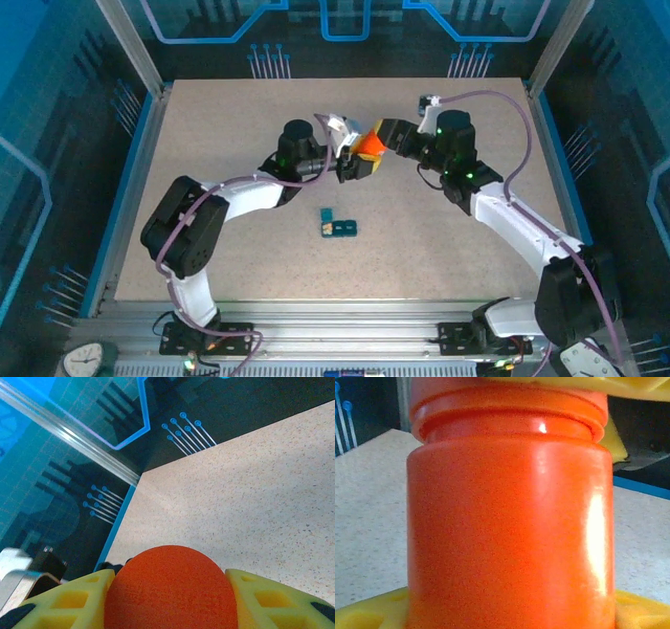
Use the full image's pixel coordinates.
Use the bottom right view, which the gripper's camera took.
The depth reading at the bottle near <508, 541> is 0.053 m.
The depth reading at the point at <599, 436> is 0.068 m.
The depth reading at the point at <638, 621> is 0.066 m.
